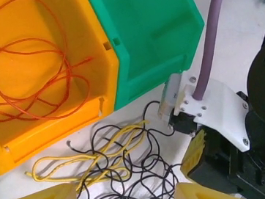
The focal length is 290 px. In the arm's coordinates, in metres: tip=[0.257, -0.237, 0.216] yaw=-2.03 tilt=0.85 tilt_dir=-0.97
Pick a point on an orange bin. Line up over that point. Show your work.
Orange bin: pixel (83, 18)
Where the gripper would land: (19, 180)
Offset right in the picture: about 0.029 m
Offset up in the picture: about 0.133 m
Picture right, in the arm's axes = (cos(yaw), sin(yaw)) = (cos(-2.03), sin(-2.03)) = (-0.443, -0.896)
Picture up, in the arm's axes = (-sin(yaw), cos(yaw)) = (0.896, -0.443)
Move = offset right * picture right + offset up * picture up = 0.029 * (-0.443, -0.896) + 0.133 * (0.896, -0.443) = (0.106, -0.085) m
Target = tip + move = (0.257, -0.237) + (0.106, -0.085) = (0.363, -0.322) m
Length of the move = sqrt(0.106^2 + (-0.085)^2) = 0.136 m
Already lined up (within 0.02 m)? 0.136 >= 0.02, so no
